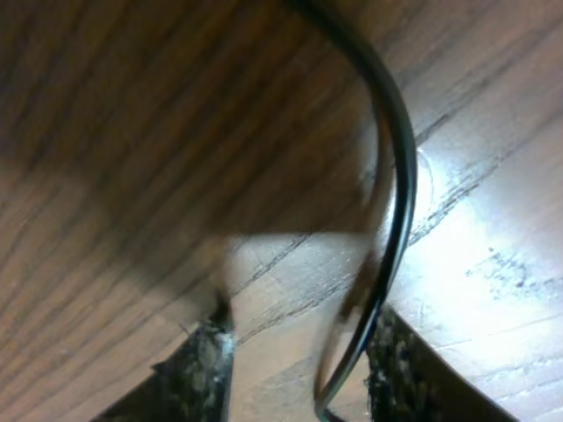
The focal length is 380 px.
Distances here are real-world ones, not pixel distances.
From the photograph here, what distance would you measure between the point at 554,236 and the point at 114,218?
9.1cm

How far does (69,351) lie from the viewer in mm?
101

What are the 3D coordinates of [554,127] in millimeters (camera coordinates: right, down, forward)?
(48, -15, 64)

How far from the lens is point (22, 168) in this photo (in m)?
0.070

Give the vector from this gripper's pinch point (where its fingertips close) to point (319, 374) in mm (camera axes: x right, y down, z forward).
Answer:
(9, 12, 13)

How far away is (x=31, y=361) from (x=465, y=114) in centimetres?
12.1

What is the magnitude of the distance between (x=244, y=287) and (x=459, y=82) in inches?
2.35

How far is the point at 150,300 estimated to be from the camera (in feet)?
0.295

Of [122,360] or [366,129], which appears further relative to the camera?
[122,360]

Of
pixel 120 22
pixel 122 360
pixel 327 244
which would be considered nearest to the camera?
pixel 120 22

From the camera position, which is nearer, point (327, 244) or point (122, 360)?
point (327, 244)

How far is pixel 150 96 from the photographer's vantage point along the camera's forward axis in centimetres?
6.2

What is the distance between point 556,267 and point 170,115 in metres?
0.088

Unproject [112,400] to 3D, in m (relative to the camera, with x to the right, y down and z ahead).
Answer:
(-0.051, 0.057, 0.115)

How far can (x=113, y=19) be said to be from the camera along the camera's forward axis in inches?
2.19

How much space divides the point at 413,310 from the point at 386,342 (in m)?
0.020

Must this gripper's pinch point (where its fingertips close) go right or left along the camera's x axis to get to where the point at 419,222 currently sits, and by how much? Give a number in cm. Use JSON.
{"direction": "right", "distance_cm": 2.6}

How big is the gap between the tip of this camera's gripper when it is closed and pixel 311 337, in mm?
7

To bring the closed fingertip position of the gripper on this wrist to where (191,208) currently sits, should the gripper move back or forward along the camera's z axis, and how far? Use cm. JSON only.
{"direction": "back", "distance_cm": 2.0}

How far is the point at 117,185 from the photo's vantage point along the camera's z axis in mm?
72

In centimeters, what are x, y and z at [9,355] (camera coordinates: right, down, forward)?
(-7.2, 3.9, 10.2)

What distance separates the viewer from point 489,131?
65mm

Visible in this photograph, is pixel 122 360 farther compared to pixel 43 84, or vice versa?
pixel 122 360

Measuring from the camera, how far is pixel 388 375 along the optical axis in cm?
6.9

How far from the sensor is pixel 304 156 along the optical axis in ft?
0.224

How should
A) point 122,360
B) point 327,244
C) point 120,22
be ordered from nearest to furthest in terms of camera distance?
point 120,22
point 327,244
point 122,360
